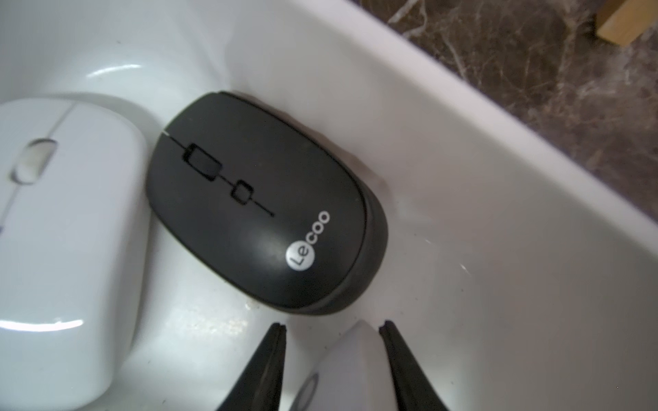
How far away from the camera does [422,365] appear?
0.115 meters

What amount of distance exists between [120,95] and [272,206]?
0.088 m

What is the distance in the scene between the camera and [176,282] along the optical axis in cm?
10.3

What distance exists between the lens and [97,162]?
0.273 feet

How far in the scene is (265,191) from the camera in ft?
0.256

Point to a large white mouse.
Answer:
(60, 213)

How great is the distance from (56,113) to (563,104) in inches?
9.01

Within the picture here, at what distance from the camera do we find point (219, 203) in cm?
7.9

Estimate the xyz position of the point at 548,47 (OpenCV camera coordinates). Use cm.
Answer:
(11.6, -7.7, 12.0)

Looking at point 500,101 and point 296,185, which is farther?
point 500,101

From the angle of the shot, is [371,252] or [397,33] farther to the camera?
[397,33]

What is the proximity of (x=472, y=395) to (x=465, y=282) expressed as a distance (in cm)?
5.4

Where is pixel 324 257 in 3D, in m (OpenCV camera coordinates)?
(0.000, 0.016, 0.077)

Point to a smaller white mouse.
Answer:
[341, 367]

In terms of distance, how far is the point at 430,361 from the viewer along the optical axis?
116 mm

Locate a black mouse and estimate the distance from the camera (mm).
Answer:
[256, 206], 78 mm

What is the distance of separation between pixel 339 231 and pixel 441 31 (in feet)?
0.363

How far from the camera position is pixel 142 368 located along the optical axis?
0.338ft

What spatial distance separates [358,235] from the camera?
7.9 cm
